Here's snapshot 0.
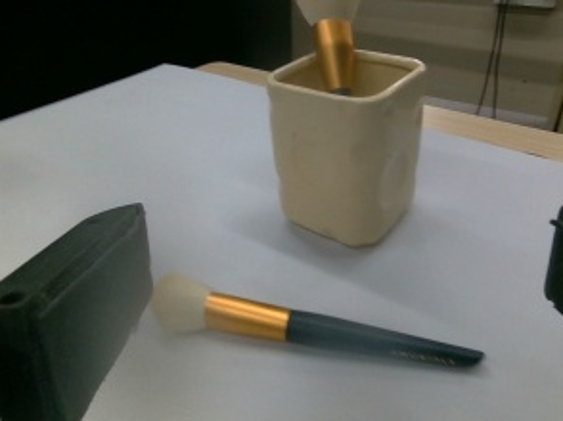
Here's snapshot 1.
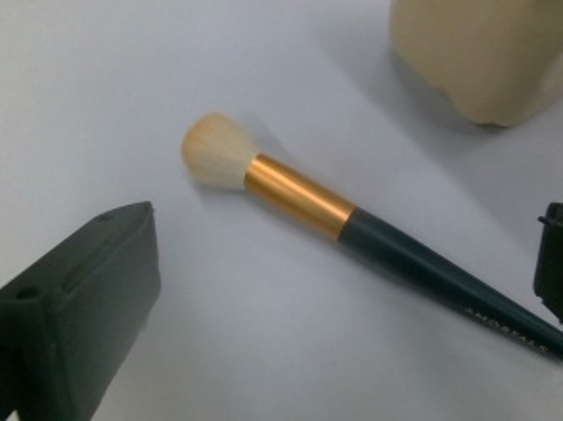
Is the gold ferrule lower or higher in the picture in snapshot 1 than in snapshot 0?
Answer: higher
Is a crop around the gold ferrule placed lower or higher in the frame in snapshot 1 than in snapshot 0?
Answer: higher
